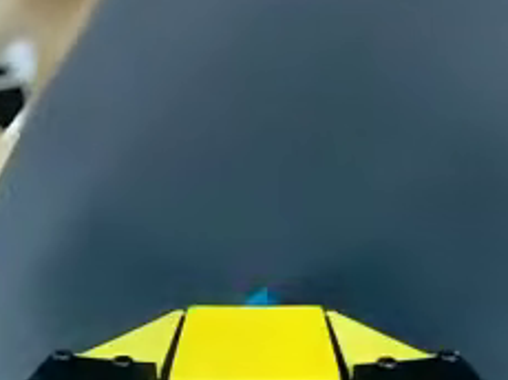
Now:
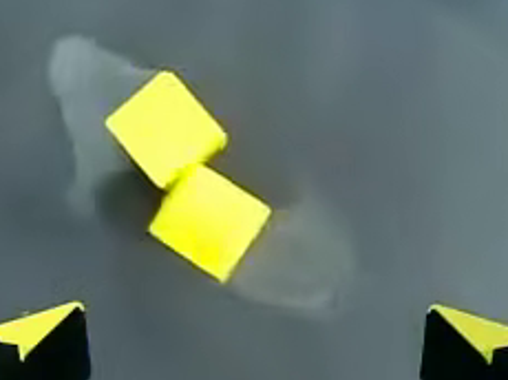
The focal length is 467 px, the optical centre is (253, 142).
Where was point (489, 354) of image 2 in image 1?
on the gripper
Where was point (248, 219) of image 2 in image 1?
out of view
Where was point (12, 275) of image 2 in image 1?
out of view
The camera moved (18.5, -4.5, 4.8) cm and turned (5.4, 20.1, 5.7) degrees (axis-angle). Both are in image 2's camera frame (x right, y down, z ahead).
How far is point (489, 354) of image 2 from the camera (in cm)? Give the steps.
Same point in image 1: it moves with the camera, so can't triangulate
Estimated depth: about 7.5 cm
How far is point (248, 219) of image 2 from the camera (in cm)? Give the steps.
Same point in image 1: out of view, so can't triangulate
Estimated depth: about 15.9 cm
